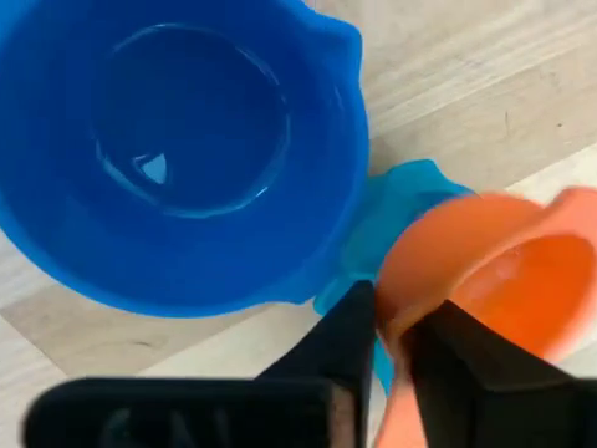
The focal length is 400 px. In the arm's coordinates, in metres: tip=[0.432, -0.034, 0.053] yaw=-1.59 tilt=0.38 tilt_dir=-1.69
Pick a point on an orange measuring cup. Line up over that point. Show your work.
Orange measuring cup: pixel (448, 261)
Where the gripper would land: (367, 274)
Error right in the image ≈ 0.004 m
Error up in the image ≈ 0.019 m
Image right, in the arm's axes = (cos(yaw), sin(yaw)) = (cos(-1.59), sin(-1.59)) = (-0.019, -1.000)
Image up, in the arm's axes = (-sin(yaw), cos(yaw)) = (1.000, -0.019)
Move = error right × image right + error up × image up = 0.004 × (-0.019, -1.000) + 0.019 × (1.000, -0.019) = (0.019, -0.004) m
New position = tip + move = (0.432, -0.034) + (0.019, -0.004) = (0.451, -0.038) m
Distance to move = √(0.019² + (-0.004)²) = 0.019 m
Lined up already (within 0.02 m)? 0.019 < 0.02, so yes
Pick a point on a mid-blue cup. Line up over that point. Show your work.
Mid-blue cup: pixel (158, 117)
Where the gripper would land: (367, 274)
Error right in the image ≈ -0.052 m
Error up in the image ≈ 0.043 m
Image right, in the arm's axes = (cos(yaw), sin(yaw)) = (cos(-1.59), sin(-1.59)) = (-0.019, -1.000)
Image up, in the arm's axes = (-sin(yaw), cos(yaw)) = (1.000, -0.019)
Move = error right × image right + error up × image up = -0.052 × (-0.019, -1.000) + 0.043 × (1.000, -0.019) = (0.044, 0.051) m
New position = tip + move = (0.432, -0.034) + (0.044, 0.051) = (0.476, 0.017) m
Distance to move = √(0.044² + 0.051²) = 0.067 m
Lined up already (within 0.02 m)? 0.067 ≥ 0.02, so no
